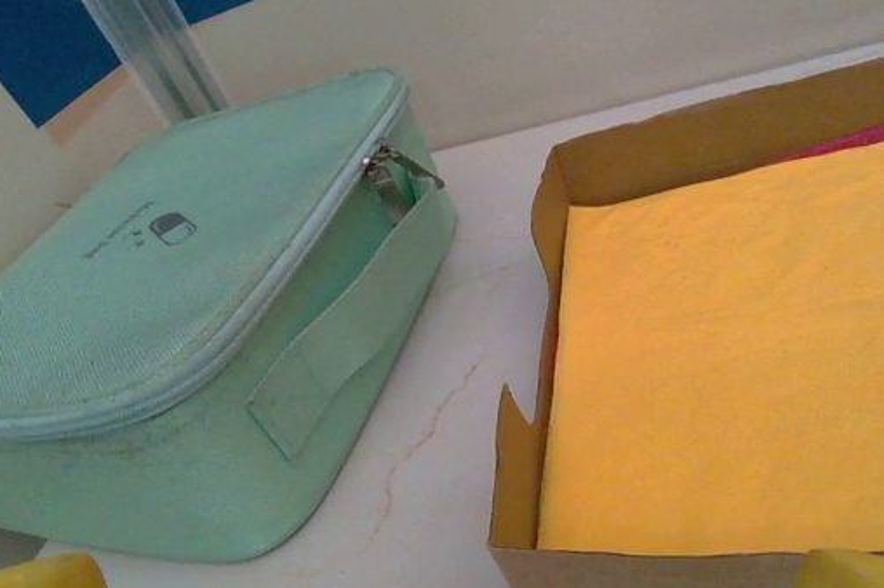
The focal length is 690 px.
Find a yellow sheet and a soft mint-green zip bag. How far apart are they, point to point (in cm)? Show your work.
Yellow sheet: at (773, 373), depth ≈ 21.9 cm
Soft mint-green zip bag: at (159, 390), depth ≈ 22.1 cm
Difference across the image ≈ 19.8 cm
Depth difference = 22.1 − 21.9 = 0.2 cm
Distance = √(difference across the image² + depth difference²) = √(19.8² + 0.2²) = 19.8 cm
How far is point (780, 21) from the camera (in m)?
0.422
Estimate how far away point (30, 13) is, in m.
0.430
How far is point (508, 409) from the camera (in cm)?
20.9
